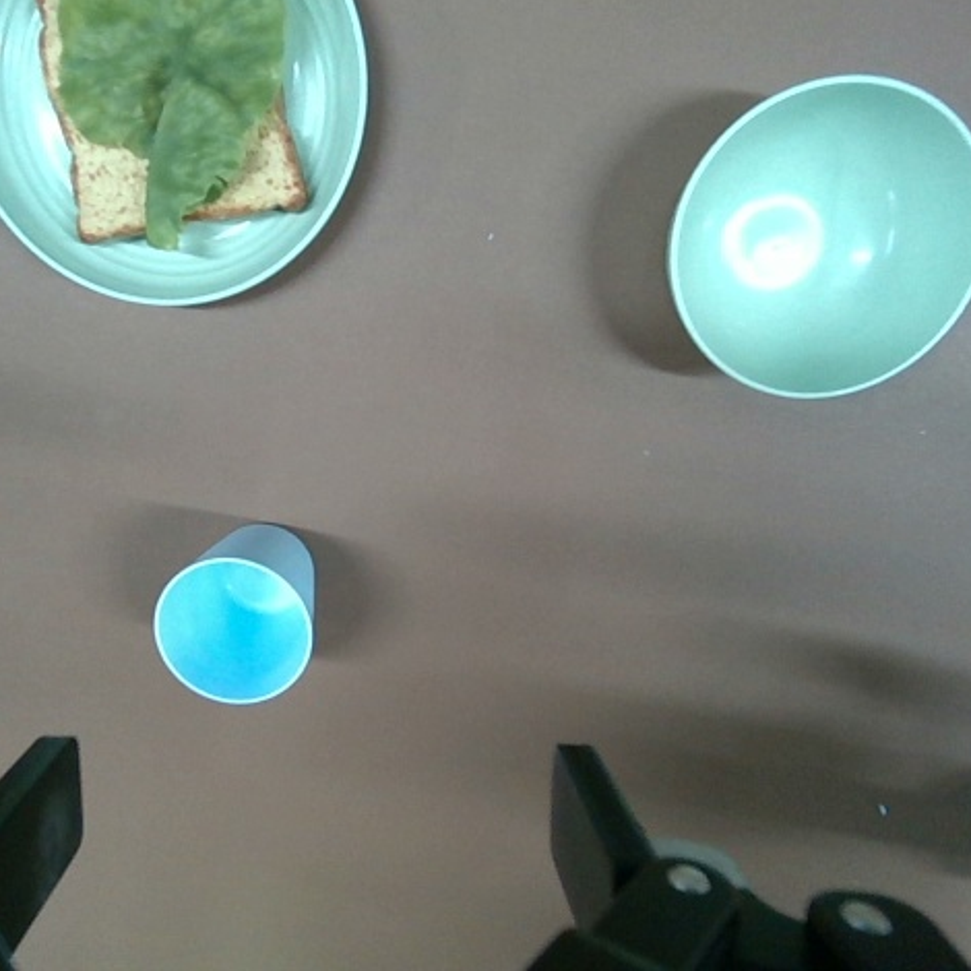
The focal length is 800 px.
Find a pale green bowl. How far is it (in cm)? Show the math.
Pixel: (837, 215)
Endpoints: (727, 131), (936, 340)
Apparent size = √((936 - 727)² + (340 - 131)²) = 296 px
True size ≈ 13.2 cm
Depth = focal length × true size / apparent size = 800 × 13.2 / 296 = 35.7 cm
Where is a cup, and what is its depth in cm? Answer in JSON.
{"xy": [234, 614], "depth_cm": 46.2}
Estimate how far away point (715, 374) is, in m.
0.42
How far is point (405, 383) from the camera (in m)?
0.43
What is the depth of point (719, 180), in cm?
36.9
